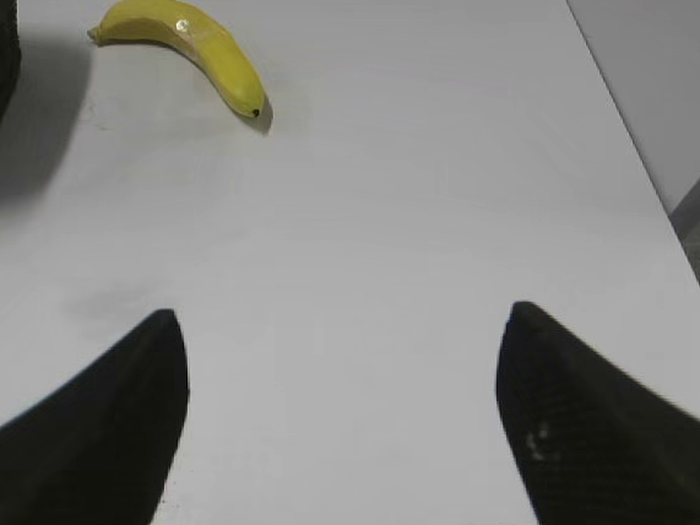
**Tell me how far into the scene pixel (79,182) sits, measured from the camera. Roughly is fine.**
About 42 cm.

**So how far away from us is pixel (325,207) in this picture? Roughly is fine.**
About 41 cm.

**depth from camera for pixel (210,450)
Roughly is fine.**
About 32 cm.

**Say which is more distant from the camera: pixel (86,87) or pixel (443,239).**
Pixel (86,87).

